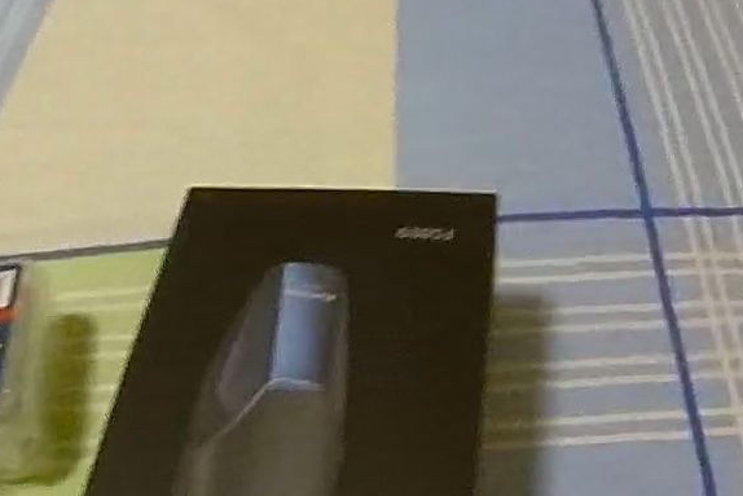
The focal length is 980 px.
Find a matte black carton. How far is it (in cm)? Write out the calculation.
Position in the image: (322, 447)
Opposite edges: (101, 443), (475, 477)
Size in pixels = sqrt((475 - 101)**2 + (477 - 443)**2) = 376 px
True size ~ 8.0 cm
Distance = focal length * true size / size in pixels = 980 * 8.0 / 376 = 20.9 cm
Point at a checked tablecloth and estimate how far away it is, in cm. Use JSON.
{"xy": [294, 20], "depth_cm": 36.8}
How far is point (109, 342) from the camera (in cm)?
28.5
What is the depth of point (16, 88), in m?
0.367
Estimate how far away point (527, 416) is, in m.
0.253
